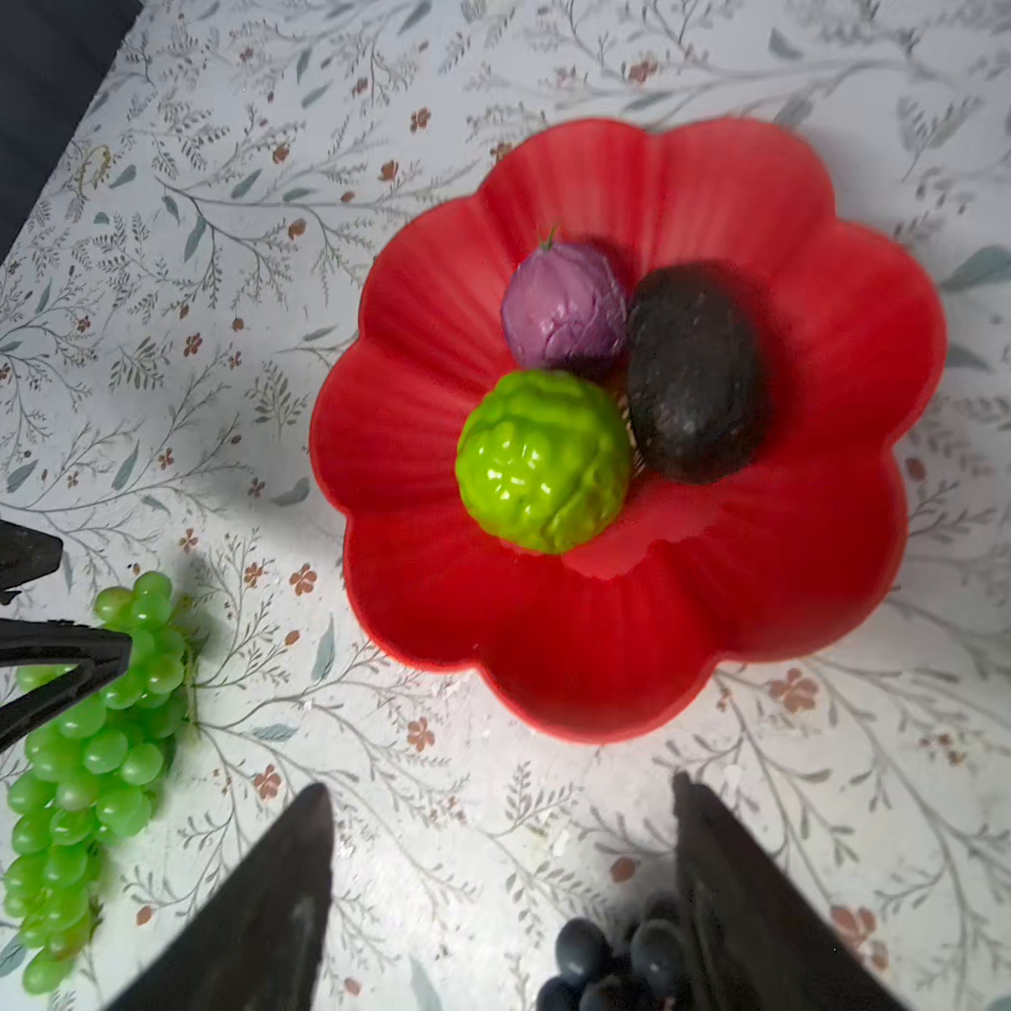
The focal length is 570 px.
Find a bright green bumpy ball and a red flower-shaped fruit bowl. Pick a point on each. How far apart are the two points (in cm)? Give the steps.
Bright green bumpy ball: pixel (546, 451), depth: about 20.8 cm
Red flower-shaped fruit bowl: pixel (748, 566), depth: about 22.3 cm
Difference across the image: about 9.1 cm
Depth difference = 22.3 - 20.8 = 1.5 cm
Straight-line distance = sqrt(difference across the image^2 + depth difference^2) = sqrt(9.1^2 + 1.5^2) = 9.2 cm
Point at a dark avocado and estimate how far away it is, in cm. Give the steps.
Pixel: (698, 384)
Opposite edges: (677, 266), (710, 482)
Apparent size = sqrt((710 - 677)^2 + (482 - 266)^2) = 219 px
Physical size: about 8.3 cm
Distance from the camera = focal length * physical size / apparent size = 570 * 8.3 / 219 = 21.6 cm
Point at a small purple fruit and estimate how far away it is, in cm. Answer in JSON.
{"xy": [563, 300], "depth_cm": 24.2}
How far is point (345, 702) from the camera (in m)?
0.284
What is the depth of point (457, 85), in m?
0.377
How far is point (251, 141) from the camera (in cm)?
43.6
